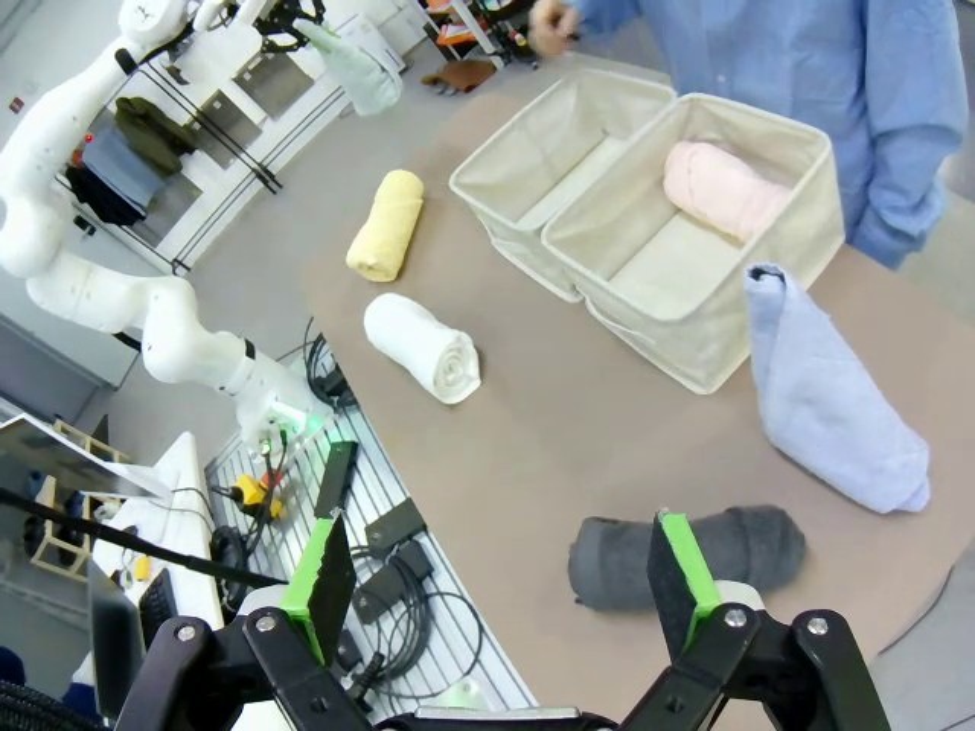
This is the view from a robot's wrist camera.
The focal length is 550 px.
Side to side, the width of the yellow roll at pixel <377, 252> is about 81 millimeters.
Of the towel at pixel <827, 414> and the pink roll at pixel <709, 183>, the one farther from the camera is the pink roll.
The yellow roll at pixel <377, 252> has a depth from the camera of 886 millimeters.
